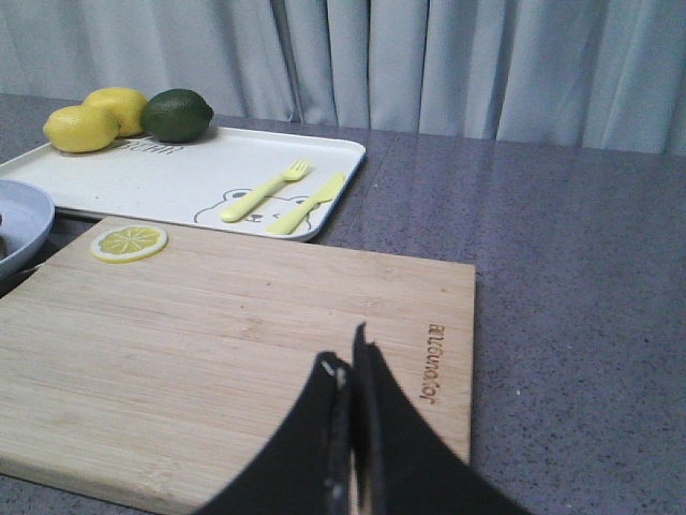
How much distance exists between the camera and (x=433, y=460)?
7.2 centimetres

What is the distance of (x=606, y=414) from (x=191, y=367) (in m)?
0.247

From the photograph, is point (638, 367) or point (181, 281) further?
point (181, 281)

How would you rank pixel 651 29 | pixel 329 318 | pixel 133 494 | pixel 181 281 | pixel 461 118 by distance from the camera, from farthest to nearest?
1. pixel 461 118
2. pixel 651 29
3. pixel 181 281
4. pixel 329 318
5. pixel 133 494

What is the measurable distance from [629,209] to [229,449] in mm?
481

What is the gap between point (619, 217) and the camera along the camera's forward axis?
0.541 meters

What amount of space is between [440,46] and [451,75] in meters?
0.044

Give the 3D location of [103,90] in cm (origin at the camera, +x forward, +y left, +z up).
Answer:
(68.8, 30.5, 20.0)

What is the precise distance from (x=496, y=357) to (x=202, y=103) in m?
0.503

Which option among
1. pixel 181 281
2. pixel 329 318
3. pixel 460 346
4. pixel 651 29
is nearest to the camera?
pixel 460 346

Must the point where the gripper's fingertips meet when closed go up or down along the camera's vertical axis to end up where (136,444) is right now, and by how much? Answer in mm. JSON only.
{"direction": "down", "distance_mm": 69}

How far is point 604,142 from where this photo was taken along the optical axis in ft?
2.333

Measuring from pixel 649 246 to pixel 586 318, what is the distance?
15.1cm

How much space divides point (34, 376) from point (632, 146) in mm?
720

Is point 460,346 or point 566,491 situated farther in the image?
point 460,346

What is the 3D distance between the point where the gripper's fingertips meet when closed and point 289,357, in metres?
0.216

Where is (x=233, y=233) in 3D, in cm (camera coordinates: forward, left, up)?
(46.5, 9.4, 1.0)

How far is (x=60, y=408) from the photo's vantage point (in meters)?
0.291

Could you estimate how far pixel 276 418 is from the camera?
0.285m

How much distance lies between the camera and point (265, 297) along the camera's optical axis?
38.1cm

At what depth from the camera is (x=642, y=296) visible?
16.51 inches

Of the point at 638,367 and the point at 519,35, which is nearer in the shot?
the point at 638,367

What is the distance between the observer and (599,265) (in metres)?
0.459

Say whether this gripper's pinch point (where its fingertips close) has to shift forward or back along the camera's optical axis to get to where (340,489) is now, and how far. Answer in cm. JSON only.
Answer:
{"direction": "back", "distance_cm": 5.0}

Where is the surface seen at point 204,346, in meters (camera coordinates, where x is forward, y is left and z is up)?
(0.335, 0.086, -0.064)

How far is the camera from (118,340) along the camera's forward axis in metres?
0.338

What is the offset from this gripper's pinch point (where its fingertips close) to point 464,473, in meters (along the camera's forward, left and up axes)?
(-0.047, -0.013, 0.002)
